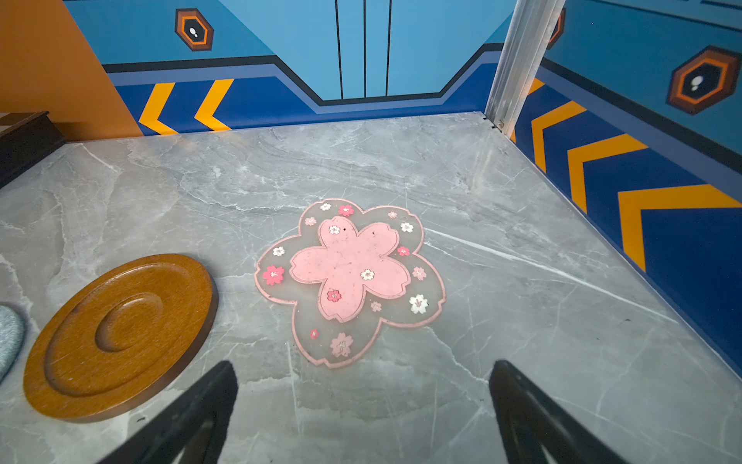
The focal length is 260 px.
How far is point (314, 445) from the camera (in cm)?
14.5
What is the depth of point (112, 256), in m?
0.235
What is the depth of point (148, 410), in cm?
15.9
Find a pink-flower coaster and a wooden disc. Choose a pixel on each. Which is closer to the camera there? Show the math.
Pink-flower coaster: at (351, 273), depth ≈ 21.9 cm
Wooden disc: at (125, 335), depth ≈ 18.6 cm
Compare the depths: 18.6 < 21.9
Answer: wooden disc
